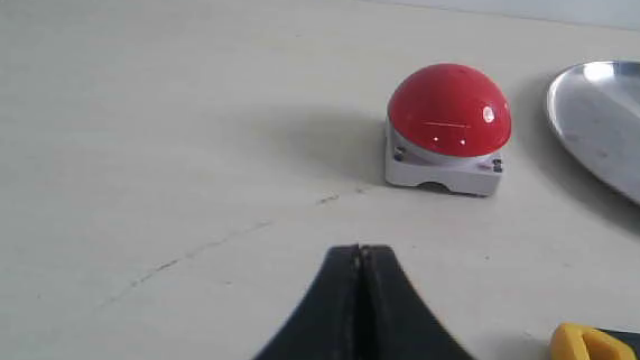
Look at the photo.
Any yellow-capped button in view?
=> no
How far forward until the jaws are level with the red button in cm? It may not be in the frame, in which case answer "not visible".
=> 26.1 centimeters
